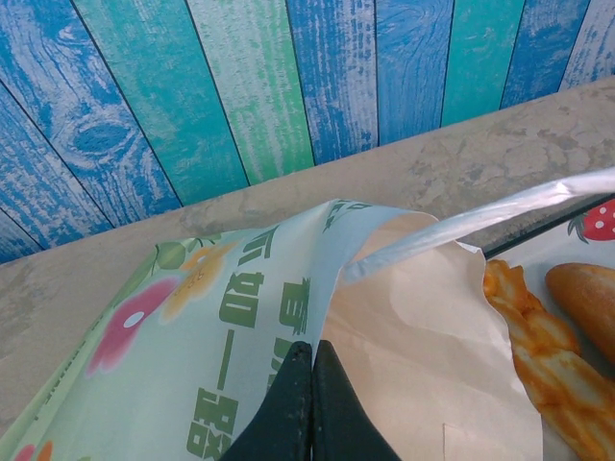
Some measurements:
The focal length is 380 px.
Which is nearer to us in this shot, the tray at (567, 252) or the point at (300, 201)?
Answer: The tray at (567, 252)
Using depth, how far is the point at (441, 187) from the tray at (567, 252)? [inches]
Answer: 5.7 in
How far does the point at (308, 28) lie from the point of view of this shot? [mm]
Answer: 399 mm
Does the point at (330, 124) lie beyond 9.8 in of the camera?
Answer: Yes
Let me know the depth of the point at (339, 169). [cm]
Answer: 49.1 cm
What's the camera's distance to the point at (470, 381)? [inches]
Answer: 5.7 in
